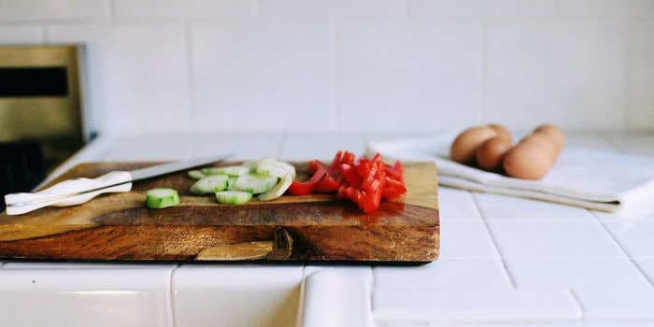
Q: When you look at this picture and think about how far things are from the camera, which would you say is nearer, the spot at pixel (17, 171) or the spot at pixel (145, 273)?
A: the spot at pixel (145, 273)
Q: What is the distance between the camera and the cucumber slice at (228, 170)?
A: 1074 mm
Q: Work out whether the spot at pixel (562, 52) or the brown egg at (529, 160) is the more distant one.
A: the spot at pixel (562, 52)
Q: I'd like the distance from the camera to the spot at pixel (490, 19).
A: 1359 mm
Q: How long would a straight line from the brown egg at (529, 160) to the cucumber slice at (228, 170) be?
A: 269 mm
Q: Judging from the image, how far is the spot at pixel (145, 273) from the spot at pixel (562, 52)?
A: 612 mm
